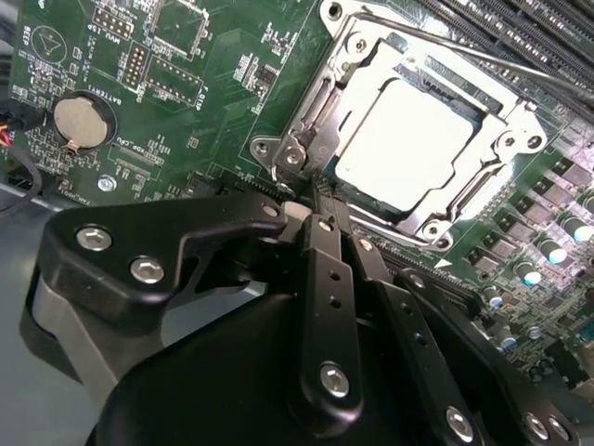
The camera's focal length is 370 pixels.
If I'm looking through this camera, how far away is the point at (406, 20)?
5 in

What is the depth value of the point at (17, 59)?
5 in

Tell me: the point at (252, 32) or the point at (379, 306), which is nearer the camera?
The point at (379, 306)

